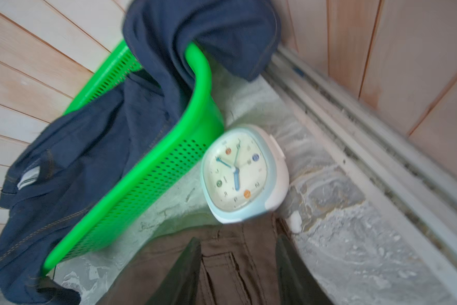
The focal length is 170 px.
Is the gripper's aim off the flat waistband cloth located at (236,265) by no more than 1in?
No
how much distance between gripper fingers and the small clock
[inches]
The Euclidean distance from the gripper fingertips to the small clock is 3.8in.
Going 0.9in along the direction the fingers point: short of the flat waistband cloth still?
Yes
